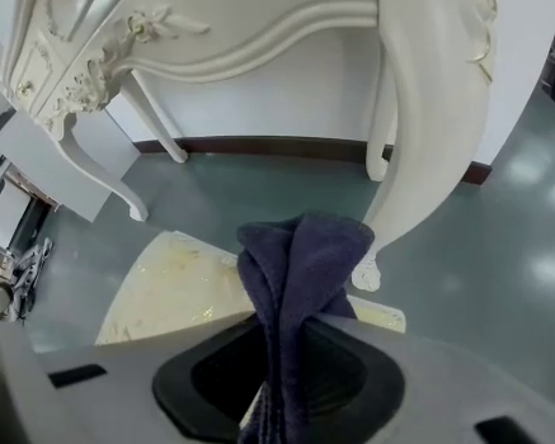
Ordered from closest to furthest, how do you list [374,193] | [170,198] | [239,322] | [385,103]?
[239,322] → [385,103] → [374,193] → [170,198]

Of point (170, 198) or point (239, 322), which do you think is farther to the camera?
point (170, 198)

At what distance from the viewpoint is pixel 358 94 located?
0.480m

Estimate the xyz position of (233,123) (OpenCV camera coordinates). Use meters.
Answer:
(-0.191, -0.419, 0.745)

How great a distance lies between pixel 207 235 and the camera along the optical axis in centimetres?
72.2

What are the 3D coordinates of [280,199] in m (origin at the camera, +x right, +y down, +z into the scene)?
(0.010, -0.084, 0.716)

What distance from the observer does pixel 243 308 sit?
0.416 feet

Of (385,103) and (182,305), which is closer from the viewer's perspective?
(182,305)

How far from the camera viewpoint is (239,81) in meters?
0.562

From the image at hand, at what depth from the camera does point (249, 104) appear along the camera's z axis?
63.9 cm

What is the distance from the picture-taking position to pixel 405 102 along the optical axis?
10.2 centimetres

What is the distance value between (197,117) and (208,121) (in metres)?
0.060

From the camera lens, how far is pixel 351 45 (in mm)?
363

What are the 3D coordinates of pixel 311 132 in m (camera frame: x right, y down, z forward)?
(0.129, -0.338, 0.668)

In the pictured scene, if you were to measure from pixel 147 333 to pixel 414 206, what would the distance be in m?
0.276

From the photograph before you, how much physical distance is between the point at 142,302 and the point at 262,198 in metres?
0.619

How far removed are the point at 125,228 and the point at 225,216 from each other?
1.976 ft

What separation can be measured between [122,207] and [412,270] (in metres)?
1.396

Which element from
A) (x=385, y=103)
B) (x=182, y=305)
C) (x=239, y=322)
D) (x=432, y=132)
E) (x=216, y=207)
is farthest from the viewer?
(x=216, y=207)

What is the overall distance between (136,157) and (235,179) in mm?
922

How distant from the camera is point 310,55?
0.424m

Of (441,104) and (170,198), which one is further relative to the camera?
(170,198)

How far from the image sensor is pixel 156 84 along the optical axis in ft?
2.078
